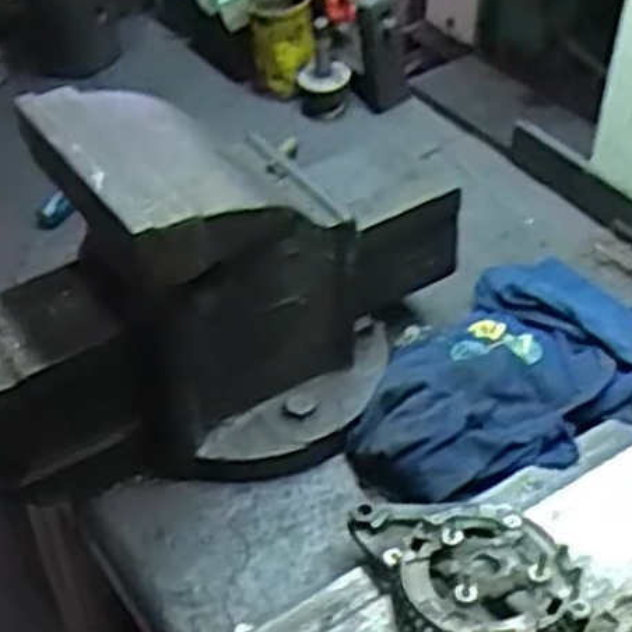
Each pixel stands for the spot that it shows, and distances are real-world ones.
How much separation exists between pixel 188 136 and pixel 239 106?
479mm

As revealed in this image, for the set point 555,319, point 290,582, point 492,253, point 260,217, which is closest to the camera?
point 260,217

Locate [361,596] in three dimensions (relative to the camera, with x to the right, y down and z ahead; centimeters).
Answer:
(3.3, 19.9, 70.7)

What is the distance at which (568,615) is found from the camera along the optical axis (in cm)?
66.6

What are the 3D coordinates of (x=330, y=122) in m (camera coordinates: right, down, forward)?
(0.016, -0.227, 1.217)

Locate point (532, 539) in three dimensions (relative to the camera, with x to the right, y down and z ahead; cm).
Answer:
(14.9, 15.5, 69.8)

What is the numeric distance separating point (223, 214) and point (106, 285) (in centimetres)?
14.0

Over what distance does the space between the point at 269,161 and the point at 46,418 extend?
0.266m

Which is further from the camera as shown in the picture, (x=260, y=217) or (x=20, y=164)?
(x=20, y=164)

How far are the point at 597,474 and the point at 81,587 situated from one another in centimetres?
60.2

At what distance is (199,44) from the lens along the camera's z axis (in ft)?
4.328

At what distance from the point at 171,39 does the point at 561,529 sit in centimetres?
86.1

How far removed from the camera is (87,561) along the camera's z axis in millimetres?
1075

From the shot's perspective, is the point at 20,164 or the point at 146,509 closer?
the point at 146,509

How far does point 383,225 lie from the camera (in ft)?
2.737

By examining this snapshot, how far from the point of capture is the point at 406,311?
94.0 cm

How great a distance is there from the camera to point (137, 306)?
72.7cm

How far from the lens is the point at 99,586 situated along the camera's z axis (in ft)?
3.636

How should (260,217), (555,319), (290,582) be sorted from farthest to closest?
(555,319), (290,582), (260,217)

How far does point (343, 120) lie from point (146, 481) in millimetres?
574

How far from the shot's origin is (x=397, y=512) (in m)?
0.744

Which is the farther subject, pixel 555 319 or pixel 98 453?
pixel 555 319

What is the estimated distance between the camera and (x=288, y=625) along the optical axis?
693 millimetres
